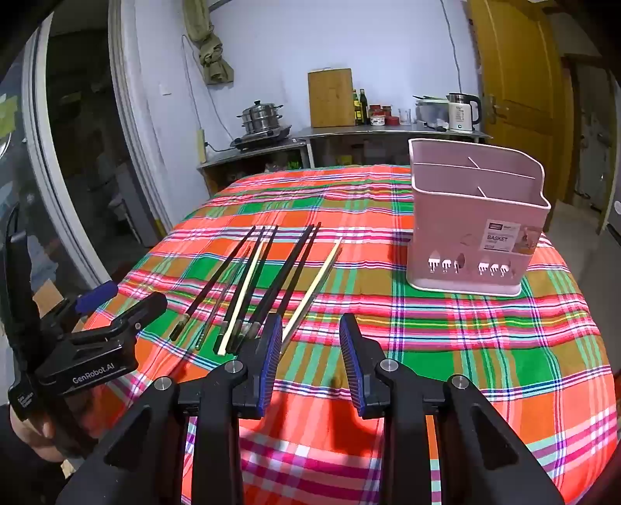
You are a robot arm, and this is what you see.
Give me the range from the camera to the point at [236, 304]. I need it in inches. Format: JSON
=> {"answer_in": 10.5}
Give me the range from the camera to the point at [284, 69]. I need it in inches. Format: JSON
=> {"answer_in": 51.4}
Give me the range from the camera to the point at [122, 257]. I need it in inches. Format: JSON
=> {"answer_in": 77.0}
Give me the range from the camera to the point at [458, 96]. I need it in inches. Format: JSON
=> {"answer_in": 34.6}
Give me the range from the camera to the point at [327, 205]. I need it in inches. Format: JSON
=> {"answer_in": 16.5}
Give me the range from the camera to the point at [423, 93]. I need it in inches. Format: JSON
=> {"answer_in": 47.8}
